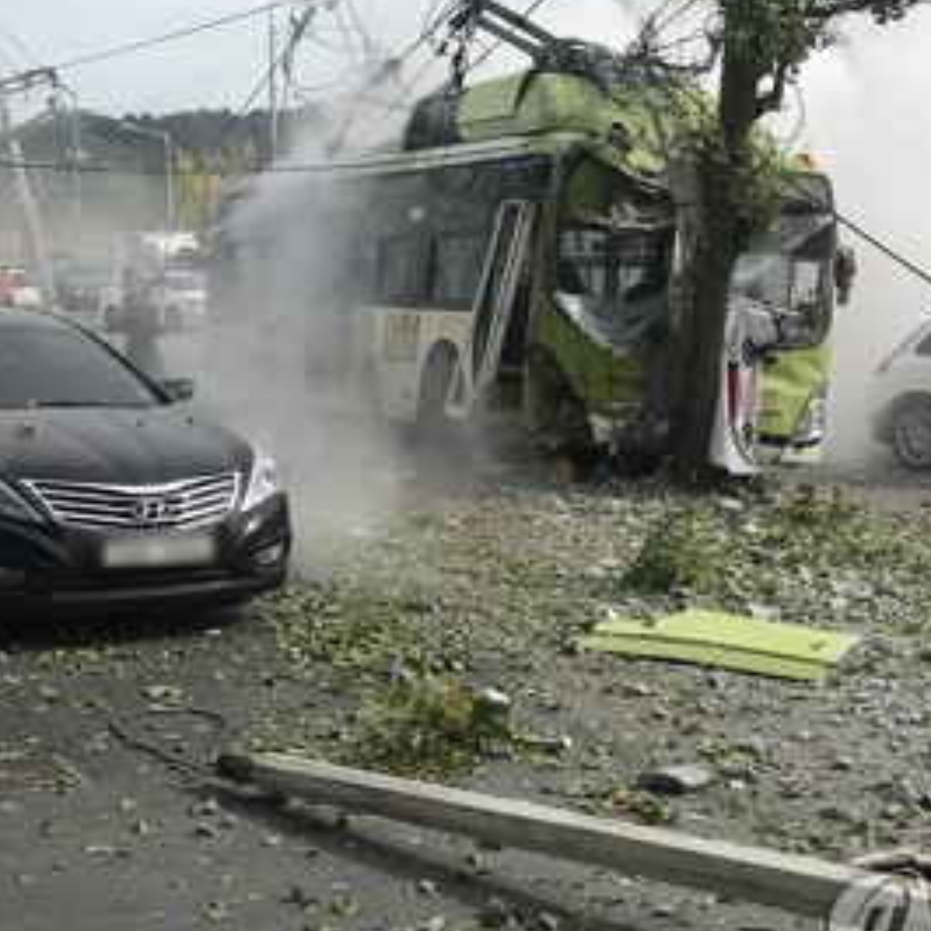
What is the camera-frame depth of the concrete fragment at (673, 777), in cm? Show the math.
Edges: (640, 783), (714, 775)
Actual size across the line of sight ≈ 26.5 cm
Size in pixels = √((714 - 640)² + (783 - 775)²) = 74 px
Focal length ≈ 1580 px
Distance from the camera = focal length · actual size / size in pixels = 1580 · 26.5 / 74 = 565.8 cm
